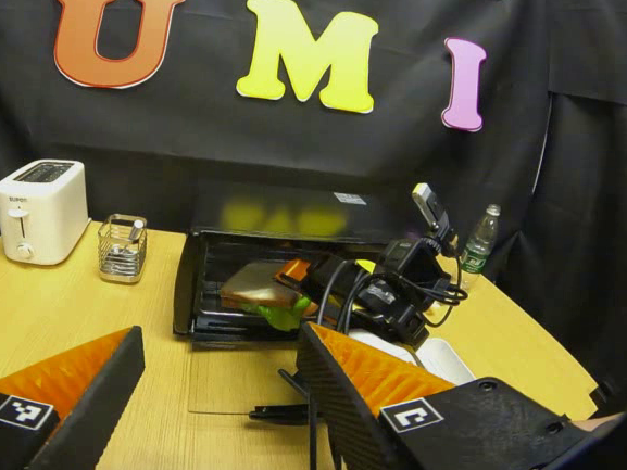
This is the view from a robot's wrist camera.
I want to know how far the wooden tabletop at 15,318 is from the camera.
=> Approx. 12.5 inches.
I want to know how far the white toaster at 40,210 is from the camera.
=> Approx. 15.1 inches.
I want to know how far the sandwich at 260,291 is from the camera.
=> Approx. 16.5 inches.
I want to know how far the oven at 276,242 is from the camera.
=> Approx. 14.1 inches.
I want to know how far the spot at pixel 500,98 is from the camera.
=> Approx. 32.1 inches.
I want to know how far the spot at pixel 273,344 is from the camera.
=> Approx. 17.8 inches.
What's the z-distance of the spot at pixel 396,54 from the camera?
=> Approx. 28.9 inches.
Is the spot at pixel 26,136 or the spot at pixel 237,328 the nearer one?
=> The spot at pixel 237,328.
